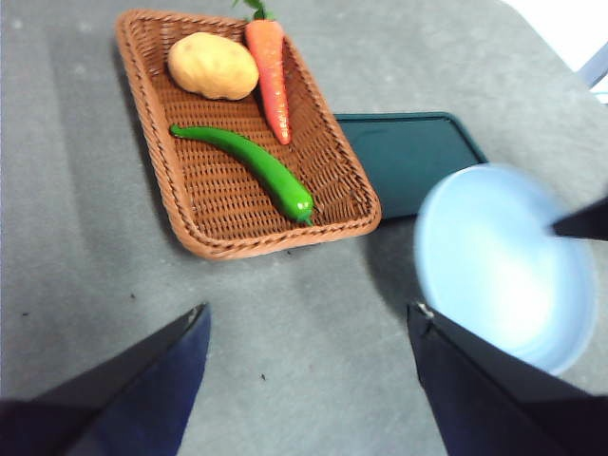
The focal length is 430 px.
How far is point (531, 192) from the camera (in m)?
0.446
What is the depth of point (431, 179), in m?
0.552
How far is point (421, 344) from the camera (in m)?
0.119
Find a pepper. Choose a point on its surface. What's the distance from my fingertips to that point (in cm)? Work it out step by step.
Where the fingertips would meet: pixel (314, 332), depth ~ 12.3 cm
Pepper: pixel (249, 160), depth ~ 41.6 cm
Forward = object depth - fingertip depth = 41.6 - 12.3 = 29.3 cm
Right of the fingertips ~ -6.1 cm
Down from the fingertips ~ -9.6 cm
Total distance = sqrt(forward**2 + right**2 + down**2) = sqrt(29.3**2 + (-6.1)**2 + (-9.6)**2) = 31.4 cm
